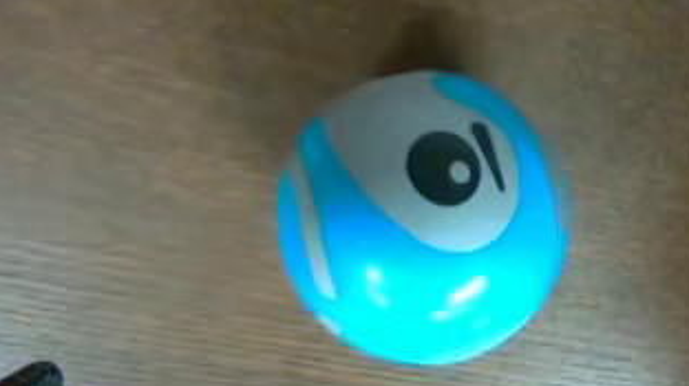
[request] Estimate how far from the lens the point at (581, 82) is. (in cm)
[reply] 17.2 cm
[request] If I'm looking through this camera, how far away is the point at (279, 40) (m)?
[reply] 0.173 m
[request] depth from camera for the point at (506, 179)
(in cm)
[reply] 12.6 cm
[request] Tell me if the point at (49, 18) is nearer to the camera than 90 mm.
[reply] nope
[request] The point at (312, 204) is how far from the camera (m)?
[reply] 0.131 m
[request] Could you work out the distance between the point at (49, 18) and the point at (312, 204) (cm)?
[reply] 8.8 cm
